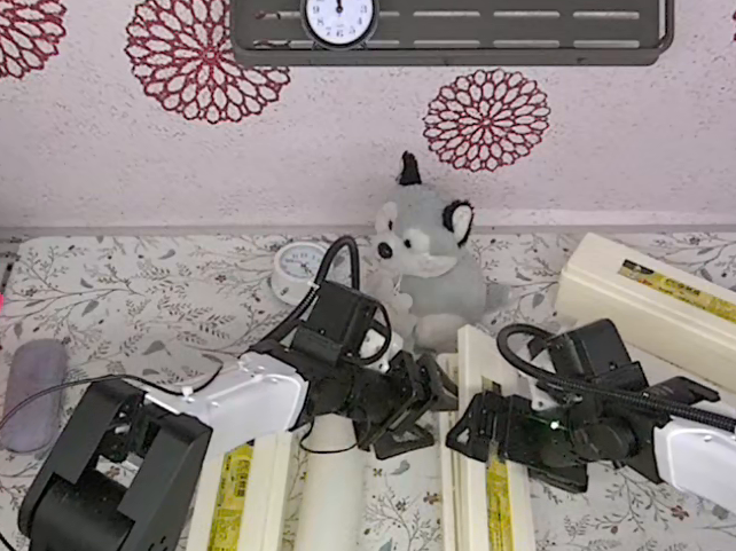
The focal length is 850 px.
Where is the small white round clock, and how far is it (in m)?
(297, 262), 1.157 m
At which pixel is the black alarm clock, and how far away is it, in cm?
(339, 5), 91.7 cm
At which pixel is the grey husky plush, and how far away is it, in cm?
(422, 237), 97.3 cm
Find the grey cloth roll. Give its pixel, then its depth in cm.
(37, 379), 104.0 cm
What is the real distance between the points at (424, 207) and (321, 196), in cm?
30.5
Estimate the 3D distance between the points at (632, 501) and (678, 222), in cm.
49.3
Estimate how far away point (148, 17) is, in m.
1.023
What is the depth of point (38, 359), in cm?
106.9
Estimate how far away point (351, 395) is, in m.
0.854
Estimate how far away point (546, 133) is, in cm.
116.6
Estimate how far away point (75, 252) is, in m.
1.227
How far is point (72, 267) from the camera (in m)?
1.210
